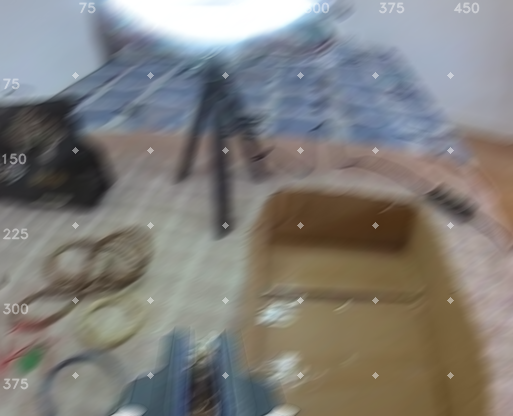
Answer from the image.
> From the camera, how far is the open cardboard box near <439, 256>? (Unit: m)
0.336
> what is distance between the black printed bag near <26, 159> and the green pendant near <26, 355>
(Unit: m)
0.282
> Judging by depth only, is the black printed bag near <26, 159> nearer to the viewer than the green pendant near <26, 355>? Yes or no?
no
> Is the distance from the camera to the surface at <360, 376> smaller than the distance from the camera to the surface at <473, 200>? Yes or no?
yes
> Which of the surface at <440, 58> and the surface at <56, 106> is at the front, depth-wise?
surface at <56, 106>
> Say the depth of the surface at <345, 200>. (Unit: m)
0.403
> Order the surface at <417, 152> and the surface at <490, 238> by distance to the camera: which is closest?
surface at <490, 238>
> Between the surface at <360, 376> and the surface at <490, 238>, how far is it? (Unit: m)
0.289
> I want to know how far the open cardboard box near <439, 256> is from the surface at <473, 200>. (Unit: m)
0.244
